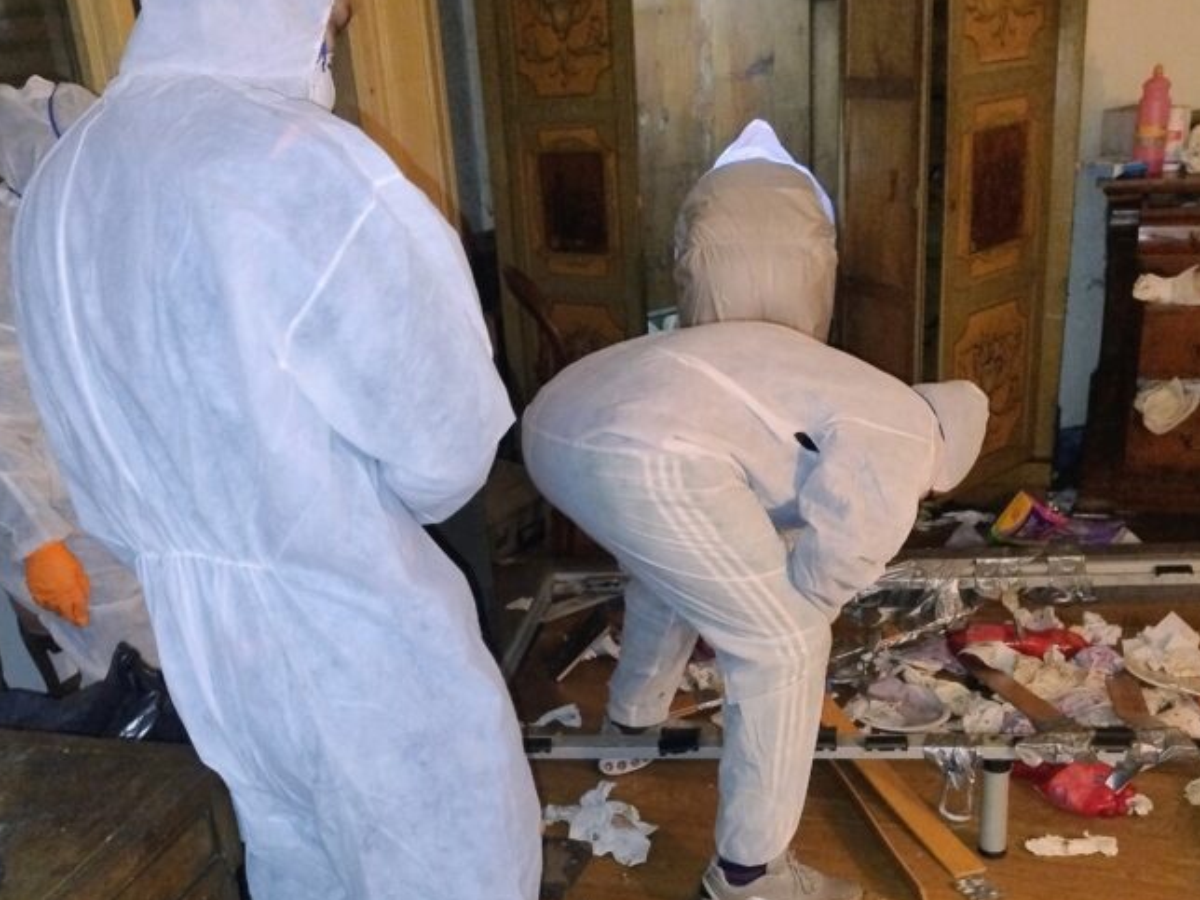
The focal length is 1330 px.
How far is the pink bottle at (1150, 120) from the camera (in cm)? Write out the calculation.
Edges: (1159, 64), (1146, 175)
Physical span ≈ 31.2 cm
Span in pixels = sqrt((1159 - 1146)^2 + (175 - 64)^2) = 112 px
Distance = focal length * physical span / span in pixels = 1330 * 31.2 / 112 = 370.5 cm
